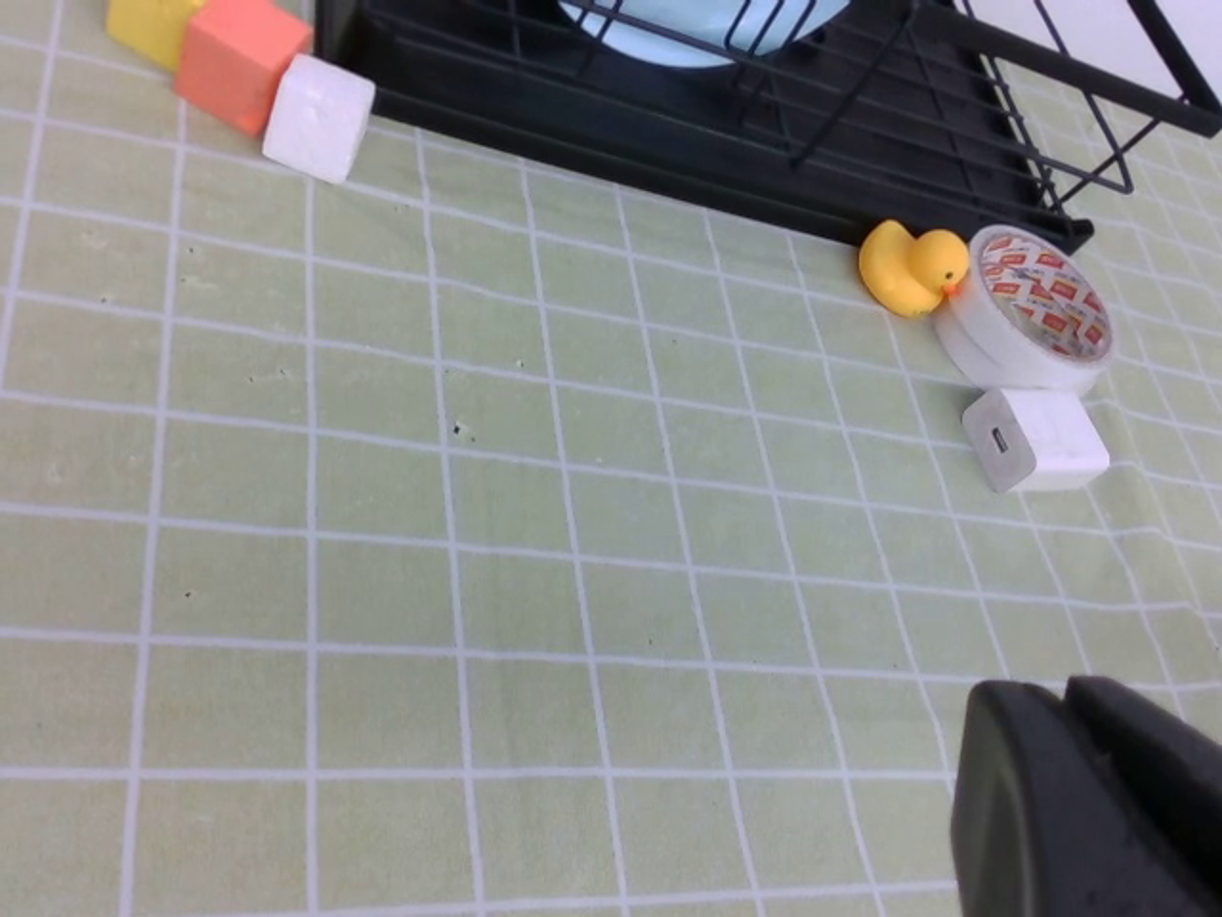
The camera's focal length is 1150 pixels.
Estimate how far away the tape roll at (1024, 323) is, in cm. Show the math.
True span ≈ 8.4 cm
Edges: (961, 287), (1108, 363)
Span in the image = sqrt((1108 - 961)^2 + (363 - 287)^2) = 165 px
Depth = focal length * true span / span in the image = 1150 * 8.4 / 165 = 58.5 cm
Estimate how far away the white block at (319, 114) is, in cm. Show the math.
True span ≈ 4.2 cm
Edges: (299, 169), (337, 67)
Span in the image = sqrt((337 - 299)^2 + (169 - 67)^2) = 109 px
Depth = focal length * true span / span in the image = 1150 * 4.2 / 109 = 44.3 cm
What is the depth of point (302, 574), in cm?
37.0
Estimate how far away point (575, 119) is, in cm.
53.3
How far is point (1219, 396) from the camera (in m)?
0.679
